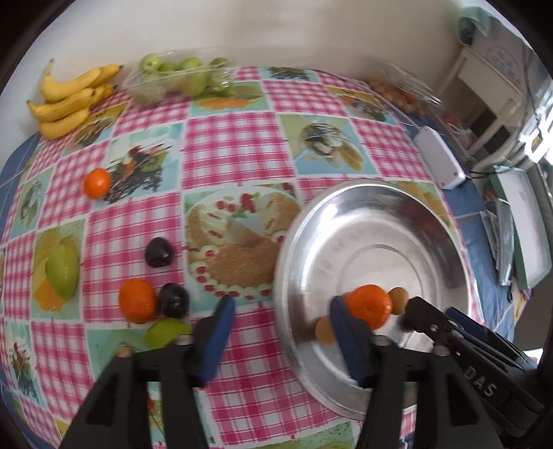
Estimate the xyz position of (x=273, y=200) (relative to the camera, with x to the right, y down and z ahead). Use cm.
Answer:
(-0.7, -4.2, 20.7)

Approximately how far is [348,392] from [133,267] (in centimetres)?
22.0

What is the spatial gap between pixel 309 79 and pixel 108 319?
48.8 cm

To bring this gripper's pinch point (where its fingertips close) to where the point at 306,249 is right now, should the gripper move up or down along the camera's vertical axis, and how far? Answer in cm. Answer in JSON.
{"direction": "up", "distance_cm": 2.9}

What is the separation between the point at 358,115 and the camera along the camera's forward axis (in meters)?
0.295

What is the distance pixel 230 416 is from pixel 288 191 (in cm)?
22.0

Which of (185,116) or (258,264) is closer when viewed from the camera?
(258,264)

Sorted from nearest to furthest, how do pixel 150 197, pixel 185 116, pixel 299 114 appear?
pixel 150 197 < pixel 185 116 < pixel 299 114

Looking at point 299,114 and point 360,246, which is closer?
point 360,246

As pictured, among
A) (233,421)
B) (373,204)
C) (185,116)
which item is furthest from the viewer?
(185,116)

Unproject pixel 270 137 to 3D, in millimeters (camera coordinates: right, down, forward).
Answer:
(-12, -131, 241)

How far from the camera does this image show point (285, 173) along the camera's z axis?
222mm

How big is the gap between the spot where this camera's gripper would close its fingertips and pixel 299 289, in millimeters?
45

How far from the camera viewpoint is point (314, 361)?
14.9 cm

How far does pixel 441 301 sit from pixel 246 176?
0.883 ft

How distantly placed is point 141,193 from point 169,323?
0.142m

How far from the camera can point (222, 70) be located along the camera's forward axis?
22.0 centimetres

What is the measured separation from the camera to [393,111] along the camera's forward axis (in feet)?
1.097

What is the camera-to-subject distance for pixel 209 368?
6.8 centimetres

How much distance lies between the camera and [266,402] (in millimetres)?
139

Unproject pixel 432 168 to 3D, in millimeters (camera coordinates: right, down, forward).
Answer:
(265, -130, 283)

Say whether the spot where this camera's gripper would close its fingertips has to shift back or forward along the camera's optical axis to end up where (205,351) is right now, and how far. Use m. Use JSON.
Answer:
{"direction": "back", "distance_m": 0.059}

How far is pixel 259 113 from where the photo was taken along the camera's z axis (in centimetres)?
25.5

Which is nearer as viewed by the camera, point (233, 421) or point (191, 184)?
point (233, 421)

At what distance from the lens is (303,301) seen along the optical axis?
0.566 feet

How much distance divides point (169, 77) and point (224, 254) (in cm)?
26.3

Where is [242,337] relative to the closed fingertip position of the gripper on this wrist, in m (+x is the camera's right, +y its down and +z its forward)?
(-0.030, 0.042, 0.028)
